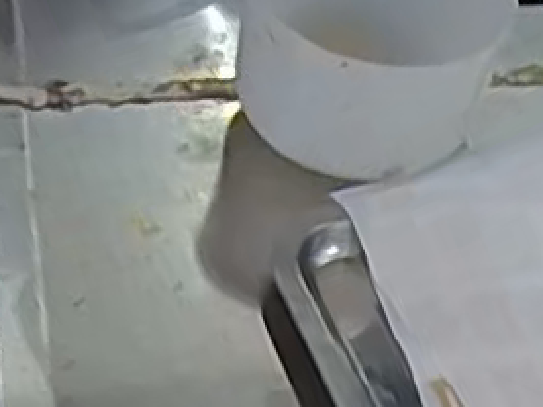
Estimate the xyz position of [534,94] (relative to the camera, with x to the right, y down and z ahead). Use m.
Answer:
(0.136, -0.056, 0.601)

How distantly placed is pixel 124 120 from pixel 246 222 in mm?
89

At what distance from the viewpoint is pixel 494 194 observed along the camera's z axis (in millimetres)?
533

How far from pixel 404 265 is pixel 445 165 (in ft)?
0.205

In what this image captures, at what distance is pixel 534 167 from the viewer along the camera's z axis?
548 mm

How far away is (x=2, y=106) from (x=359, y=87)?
0.575 ft

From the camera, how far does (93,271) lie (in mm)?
491

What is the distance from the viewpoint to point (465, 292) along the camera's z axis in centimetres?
49.7

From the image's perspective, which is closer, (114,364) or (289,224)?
(114,364)

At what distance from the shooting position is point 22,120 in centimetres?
55.0

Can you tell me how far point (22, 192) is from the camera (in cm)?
51.3

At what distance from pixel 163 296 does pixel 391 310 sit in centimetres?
9.7

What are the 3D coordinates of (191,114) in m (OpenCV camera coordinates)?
(-0.040, -0.044, 0.569)

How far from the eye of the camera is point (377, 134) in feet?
1.685

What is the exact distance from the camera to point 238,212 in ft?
1.747

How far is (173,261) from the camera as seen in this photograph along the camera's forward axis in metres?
0.503

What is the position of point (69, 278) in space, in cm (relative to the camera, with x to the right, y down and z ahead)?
(-8.5, 3.2, 48.4)
